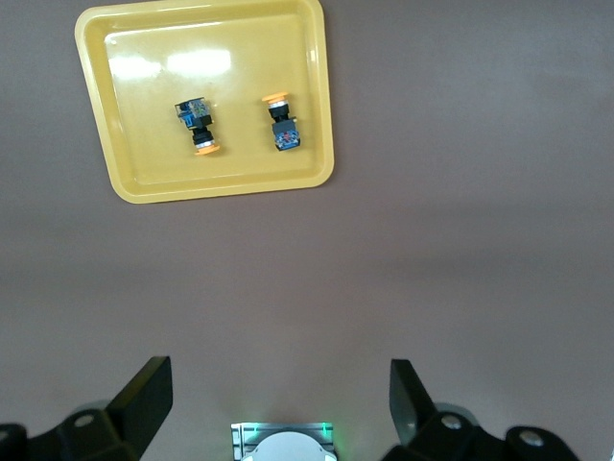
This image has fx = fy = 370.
How much distance separates the camera from the yellow tray located at [250, 58], in mm? Number only.
529
Tell me how far into the scene point [241, 138] sits, measured from the camera. Report lengths in mm. Number only.
561
how about point [257, 82], is it farther than 300 mm from the camera
yes
